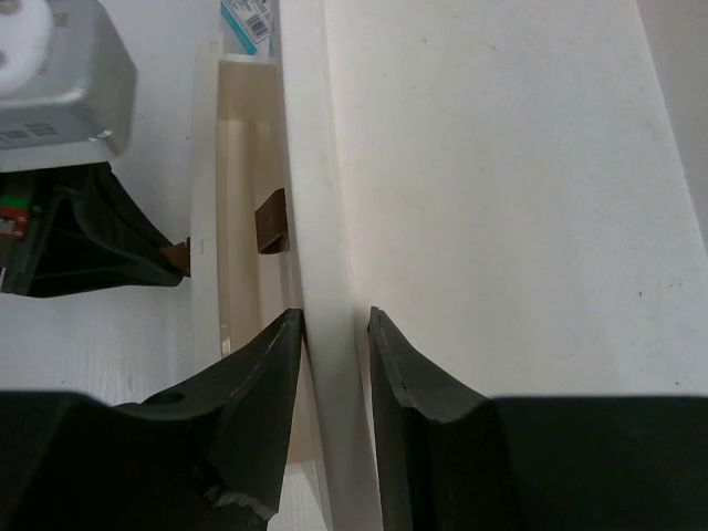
**So how far away from us is the spot at <423, 134> in this picture?
Options: 169 mm | 78 mm**
169 mm

**So how far away from us is the spot at <571, 354> in this picture?
Options: 170 mm | 513 mm | 892 mm | 295 mm**
170 mm

**So how far away from us is the spot at <547, 487> in this picture?
Options: 29 mm | 130 mm | 62 mm**
29 mm

**So how far away from us is the spot at <589, 288> in this picture?
Options: 176 mm | 383 mm**
176 mm

**So how far away from us is the spot at <564, 249> in this picture?
Options: 92 mm | 177 mm**
177 mm

**So how far away from us is the spot at <187, 24> in this picture?
Options: 1788 mm | 681 mm | 1103 mm | 420 mm**
420 mm

